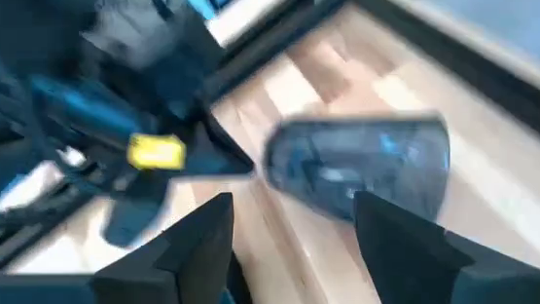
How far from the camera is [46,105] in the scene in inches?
7.30

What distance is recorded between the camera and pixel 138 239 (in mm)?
179

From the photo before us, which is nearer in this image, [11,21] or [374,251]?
[374,251]

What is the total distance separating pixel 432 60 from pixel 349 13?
0.436 ft

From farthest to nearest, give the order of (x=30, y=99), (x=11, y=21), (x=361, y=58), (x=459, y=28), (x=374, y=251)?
(x=361, y=58) > (x=459, y=28) > (x=30, y=99) > (x=11, y=21) > (x=374, y=251)

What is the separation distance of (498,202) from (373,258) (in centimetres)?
16.9

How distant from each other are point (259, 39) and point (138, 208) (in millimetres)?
306

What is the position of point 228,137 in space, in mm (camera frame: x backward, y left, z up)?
(-267, 36, 12)

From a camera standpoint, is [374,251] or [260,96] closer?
[374,251]

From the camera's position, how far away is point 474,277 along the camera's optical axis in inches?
2.21

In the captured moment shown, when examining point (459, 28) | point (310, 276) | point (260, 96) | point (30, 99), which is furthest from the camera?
point (260, 96)

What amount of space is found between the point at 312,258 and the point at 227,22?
0.376 metres

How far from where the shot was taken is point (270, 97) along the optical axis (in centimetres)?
36.6

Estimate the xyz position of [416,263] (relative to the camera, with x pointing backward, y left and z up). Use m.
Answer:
(-0.071, -0.033, -0.025)

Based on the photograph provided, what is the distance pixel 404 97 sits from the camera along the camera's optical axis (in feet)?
0.922

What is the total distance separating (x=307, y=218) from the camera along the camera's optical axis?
0.268m

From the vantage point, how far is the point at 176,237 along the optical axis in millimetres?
71

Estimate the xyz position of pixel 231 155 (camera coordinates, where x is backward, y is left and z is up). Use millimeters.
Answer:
(-258, 32, -3)

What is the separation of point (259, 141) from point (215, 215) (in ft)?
0.845

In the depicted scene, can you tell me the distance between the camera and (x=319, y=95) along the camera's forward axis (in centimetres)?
33.1

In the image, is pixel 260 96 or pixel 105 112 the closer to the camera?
pixel 105 112

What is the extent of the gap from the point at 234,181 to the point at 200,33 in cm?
17.2

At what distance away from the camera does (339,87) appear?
0.325m
